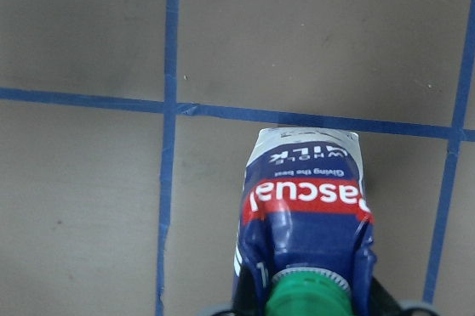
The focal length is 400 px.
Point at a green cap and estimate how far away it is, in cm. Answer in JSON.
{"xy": [307, 308], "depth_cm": 12.5}
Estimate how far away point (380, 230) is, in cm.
33.6
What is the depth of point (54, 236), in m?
0.34
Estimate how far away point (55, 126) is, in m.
0.33
